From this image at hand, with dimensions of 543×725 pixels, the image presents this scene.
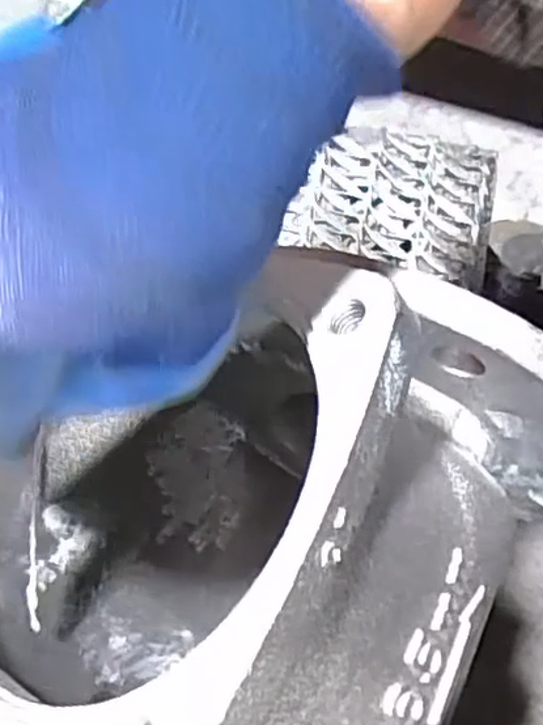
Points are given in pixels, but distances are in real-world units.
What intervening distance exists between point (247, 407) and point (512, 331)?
0.119 meters

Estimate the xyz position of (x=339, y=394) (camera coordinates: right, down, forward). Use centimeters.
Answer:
(1.7, 0.8, 19.8)

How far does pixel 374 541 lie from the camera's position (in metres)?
0.206

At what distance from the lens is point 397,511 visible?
215 millimetres

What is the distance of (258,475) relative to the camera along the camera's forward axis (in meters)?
0.343

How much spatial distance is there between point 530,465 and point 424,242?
184mm

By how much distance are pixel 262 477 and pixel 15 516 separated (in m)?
0.111

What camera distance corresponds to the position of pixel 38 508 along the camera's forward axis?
283 mm

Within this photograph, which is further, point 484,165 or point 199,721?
point 484,165

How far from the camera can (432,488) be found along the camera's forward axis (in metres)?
0.238

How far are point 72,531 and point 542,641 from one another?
41.1 centimetres

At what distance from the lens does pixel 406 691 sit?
0.229 m

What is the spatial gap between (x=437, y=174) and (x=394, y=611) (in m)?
0.301

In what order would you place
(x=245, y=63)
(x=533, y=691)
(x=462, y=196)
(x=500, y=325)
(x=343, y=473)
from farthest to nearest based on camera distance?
(x=533, y=691) → (x=462, y=196) → (x=500, y=325) → (x=343, y=473) → (x=245, y=63)

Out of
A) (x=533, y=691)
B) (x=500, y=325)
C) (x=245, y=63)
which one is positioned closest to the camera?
(x=245, y=63)

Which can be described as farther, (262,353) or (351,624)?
(262,353)

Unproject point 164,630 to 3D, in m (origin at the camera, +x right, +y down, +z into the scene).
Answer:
(-0.043, 0.108, 0.316)

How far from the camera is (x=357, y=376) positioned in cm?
19.7

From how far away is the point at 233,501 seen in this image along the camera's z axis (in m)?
0.335

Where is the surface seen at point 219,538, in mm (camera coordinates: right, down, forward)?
(-22, 74, 332)

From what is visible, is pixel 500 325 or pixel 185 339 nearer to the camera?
pixel 185 339

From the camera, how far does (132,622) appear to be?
0.306m

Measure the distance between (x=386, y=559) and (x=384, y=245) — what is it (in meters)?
0.267
